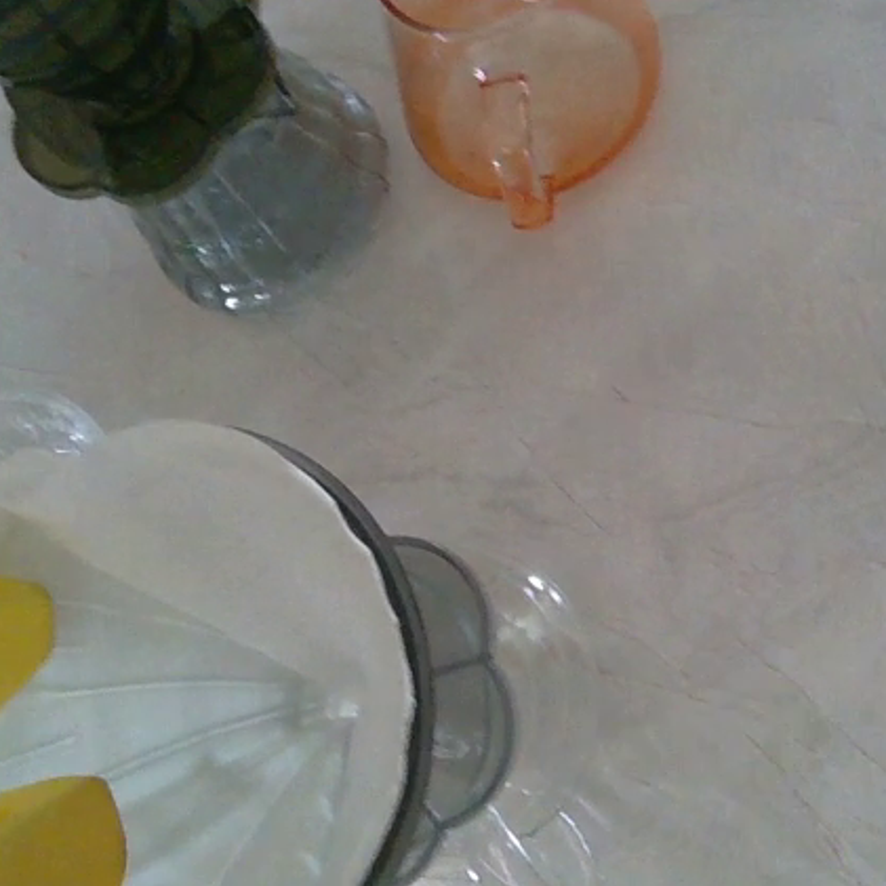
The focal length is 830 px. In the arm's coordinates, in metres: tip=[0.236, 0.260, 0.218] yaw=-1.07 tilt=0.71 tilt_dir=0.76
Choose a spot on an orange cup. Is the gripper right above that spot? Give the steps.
Orange cup: pixel (537, 83)
Going straight down, the gripper lands at: (653, 730)
Offset right in the picture: about -0.036 m
Offset up in the picture: about 0.261 m
Picture right, in the arm's axes = (cos(yaw), sin(yaw)) = (cos(-1.07), sin(-1.07)) = (0.480, -0.877)
Picture up, in the arm's axes = (-sin(yaw), cos(yaw)) = (0.877, 0.480)
Move = offset right * picture right + offset up * picture up = -0.036 * (0.480, -0.877) + 0.261 * (0.877, 0.480) = (0.212, 0.157) m
Goal = tip + move = (0.236, 0.260) + (0.212, 0.157) = (0.448, 0.417) m
Length of the move = sqrt(0.212^2 + 0.157^2) = 0.264 m
Lined up (within 0.02 m)? 0.264 >= 0.02, so no
